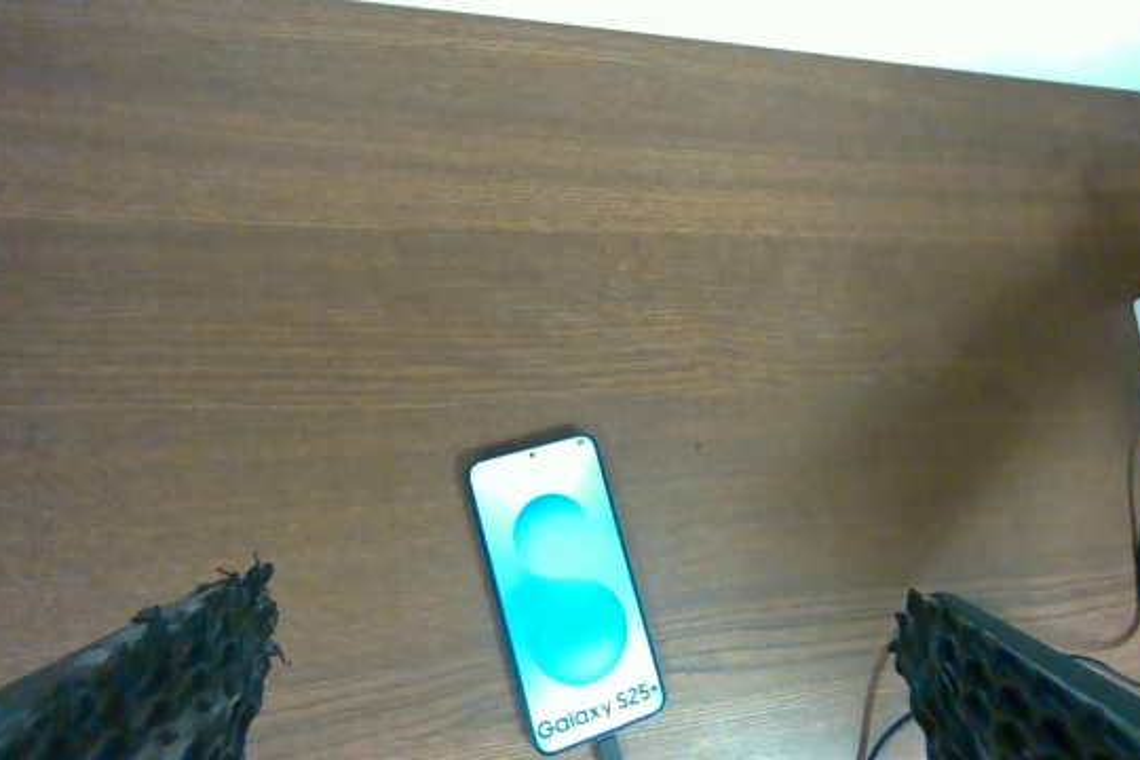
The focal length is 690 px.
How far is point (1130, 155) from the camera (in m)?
0.583
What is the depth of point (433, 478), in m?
0.374
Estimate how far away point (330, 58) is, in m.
0.406
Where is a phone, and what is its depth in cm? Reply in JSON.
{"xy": [581, 647], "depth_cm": 36.7}
